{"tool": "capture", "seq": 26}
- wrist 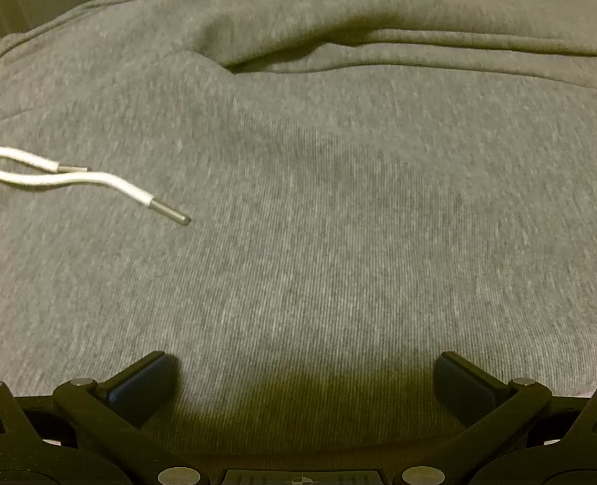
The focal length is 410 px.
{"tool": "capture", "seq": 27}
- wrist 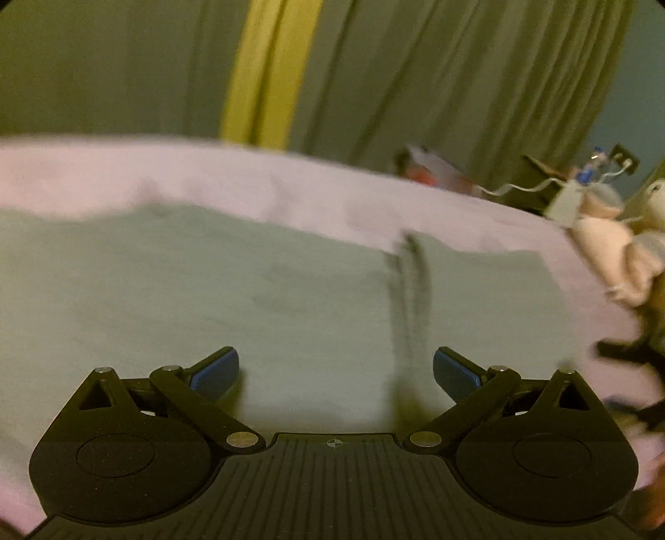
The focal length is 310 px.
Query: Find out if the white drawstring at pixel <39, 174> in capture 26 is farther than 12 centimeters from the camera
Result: Yes
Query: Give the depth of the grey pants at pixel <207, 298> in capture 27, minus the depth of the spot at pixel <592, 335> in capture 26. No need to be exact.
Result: 6 centimeters
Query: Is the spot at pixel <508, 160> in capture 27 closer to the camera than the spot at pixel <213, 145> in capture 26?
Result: No
